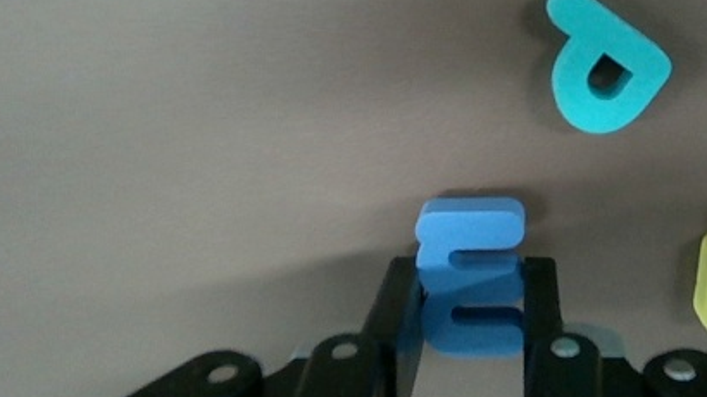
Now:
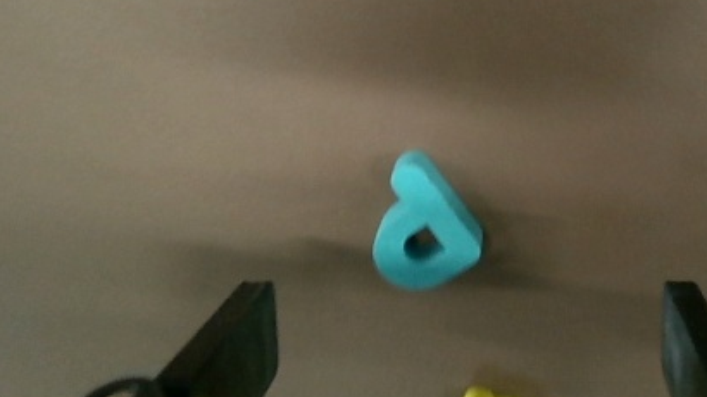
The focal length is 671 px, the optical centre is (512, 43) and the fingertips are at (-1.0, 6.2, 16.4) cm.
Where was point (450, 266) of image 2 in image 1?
[644, 89]
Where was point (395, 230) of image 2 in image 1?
[572, 70]
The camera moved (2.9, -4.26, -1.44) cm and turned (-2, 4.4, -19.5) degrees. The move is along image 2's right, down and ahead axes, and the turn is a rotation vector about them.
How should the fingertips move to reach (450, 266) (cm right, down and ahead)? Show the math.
Match in image 1: (644, 89)
Lens distortion: small
Corrected for the turn = (644, 89) rotated by (2, -4.4, 19.5) degrees = (573, 98)
Shift in y = 98 − 266 = -168 px
Pixels from centre = 98 − 43 = 55 px
Depth = (focal length × move down − pixels from centre × move ahead) ÷ shift = (671 × (-4.26) − 55 × (-1.44)) ÷ (-168) = (-2858.46 − (-79.2)) ÷ (-168) = -2779.26 ÷ (-168) = 16.5 cm
Right of the camera = (x − centre x) × depth ÷ focal length = (450 − 512) × 16.5 ÷ 671 = -1.5 cm
Down from the camera = (y − centre y) × depth ÷ focal length = (266 − 43) × 16.5 ÷ 671 = 5.5 cm
Offset = (right, down, depth) − fingertips = (-1.5, 5.5, 16.5) − (-1.0, 6.2, 16.4) = (-0.5, -0.7, 0.1) cm
Would closing now pinch that exact spot? yes
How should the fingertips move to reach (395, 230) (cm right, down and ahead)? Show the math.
Match in image 1: (572, 70)
Lens distortion: small
Corrected for the turn = (572, 70) rotated by (2, -4.4, 19.5) degrees = (513, 57)
Shift in y = 57 − 230 = -173 px
Pixels from centre = 57 − 43 = 14 px
Depth = (focal length × move down − pixels from centre × move ahead) ÷ shift = (671 × (-4.26) − 14 × (-1.44)) ÷ (-173) = (-2858.46 − (-20.16)) ÷ (-173) = -2838.3 ÷ (-173) = 16.4 cm
Right of the camera = (x − centre x) × depth ÷ focal length = (395 − 512) × 16.4 ÷ 671 = -2.9 cm
Down from the camera = (y − centre y) × depth ÷ focal length = (230 − 43) × 16.4 ÷ 671 = 4.6 cm
Offset = (right, down, depth) − fingertips = (-2.9, 4.6, 16.4) − (-1.0, 6.2, 16.4) = (-1.9, -1.6, 0.0) cm
Would closing now pinch that exact spot? maybe
